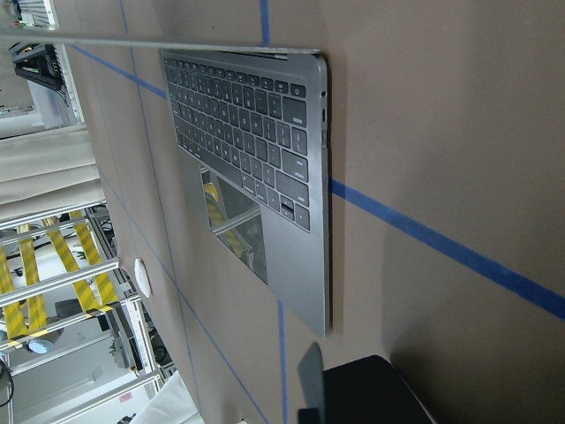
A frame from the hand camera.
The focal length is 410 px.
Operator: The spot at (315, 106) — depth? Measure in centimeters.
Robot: Looks like 24.4 cm.
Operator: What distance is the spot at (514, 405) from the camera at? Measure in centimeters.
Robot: The camera is 18.8 cm from the spot at (514, 405).
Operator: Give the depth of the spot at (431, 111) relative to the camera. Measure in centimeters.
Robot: The spot at (431, 111) sits about 18.5 cm away.
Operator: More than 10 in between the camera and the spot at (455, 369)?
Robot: No.
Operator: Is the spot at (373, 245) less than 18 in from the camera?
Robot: Yes.
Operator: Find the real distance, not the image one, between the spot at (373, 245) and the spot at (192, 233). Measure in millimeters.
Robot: They're about 443 mm apart.
